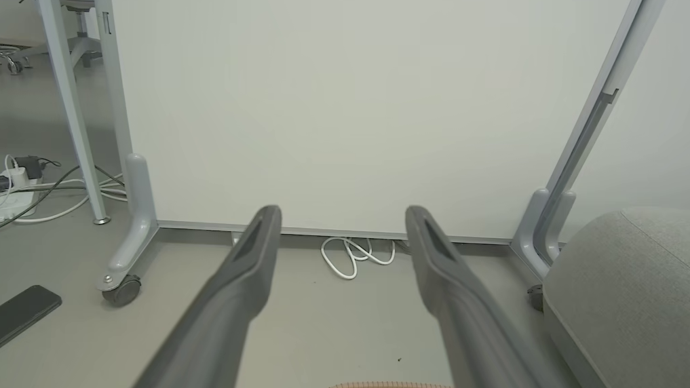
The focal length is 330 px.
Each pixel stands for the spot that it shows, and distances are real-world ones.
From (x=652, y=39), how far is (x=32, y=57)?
3152 millimetres

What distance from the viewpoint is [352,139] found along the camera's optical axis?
714 millimetres

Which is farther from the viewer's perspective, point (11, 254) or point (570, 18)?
point (11, 254)

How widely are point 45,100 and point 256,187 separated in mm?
1504

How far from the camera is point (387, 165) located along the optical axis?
0.751m

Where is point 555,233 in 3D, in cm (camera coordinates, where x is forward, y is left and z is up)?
(88.0, -57.4, -10.8)

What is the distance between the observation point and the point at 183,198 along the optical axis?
2.489 ft

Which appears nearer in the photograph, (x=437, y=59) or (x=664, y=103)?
(x=437, y=59)

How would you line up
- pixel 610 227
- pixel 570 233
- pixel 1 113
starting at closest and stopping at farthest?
pixel 610 227 < pixel 570 233 < pixel 1 113

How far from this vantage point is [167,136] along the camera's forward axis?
682 millimetres

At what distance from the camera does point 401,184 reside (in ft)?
2.562

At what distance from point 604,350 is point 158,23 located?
3.024 ft

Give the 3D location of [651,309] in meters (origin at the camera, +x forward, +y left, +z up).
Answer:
(0.436, -0.428, -0.162)

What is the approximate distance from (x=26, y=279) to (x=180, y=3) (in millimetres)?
646

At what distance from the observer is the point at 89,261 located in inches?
29.42

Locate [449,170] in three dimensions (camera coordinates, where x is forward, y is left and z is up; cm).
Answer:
(77.1, -24.6, 5.5)

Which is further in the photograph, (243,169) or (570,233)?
(570,233)

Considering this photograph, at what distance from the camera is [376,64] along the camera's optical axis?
2.097 ft

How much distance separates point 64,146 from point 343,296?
118.8cm

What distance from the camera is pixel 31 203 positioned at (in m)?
0.876

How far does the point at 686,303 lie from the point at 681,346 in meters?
0.055

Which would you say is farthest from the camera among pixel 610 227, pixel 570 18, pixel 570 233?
pixel 570 233

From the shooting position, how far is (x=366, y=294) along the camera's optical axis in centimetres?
76.7
